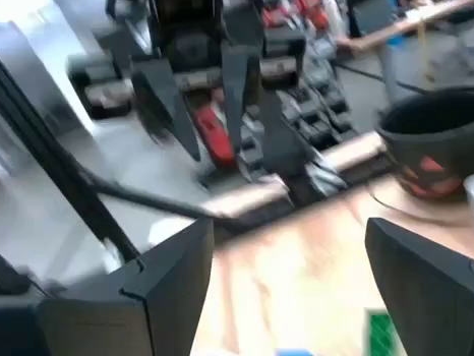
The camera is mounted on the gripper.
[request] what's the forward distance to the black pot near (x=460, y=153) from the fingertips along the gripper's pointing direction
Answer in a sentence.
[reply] The fingertips would draw even with the black pot after a forward move of 13.0 inches.
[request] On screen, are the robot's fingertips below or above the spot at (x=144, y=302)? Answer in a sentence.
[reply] In the shot, the robot's fingertips are above the spot at (x=144, y=302).
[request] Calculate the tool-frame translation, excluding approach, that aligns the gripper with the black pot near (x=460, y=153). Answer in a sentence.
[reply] Aligning the claw with the black pot near (x=460, y=153) in the gripper frame takes 10.4 inches to the right and 2.8 inches down.
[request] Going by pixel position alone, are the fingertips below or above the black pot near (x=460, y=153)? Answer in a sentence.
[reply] The fingertips appear below the black pot near (x=460, y=153) in the 2D image.
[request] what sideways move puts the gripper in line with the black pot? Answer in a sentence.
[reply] The side-to-side move that centers the gripper on the black pot is 10.4 inches to the right.
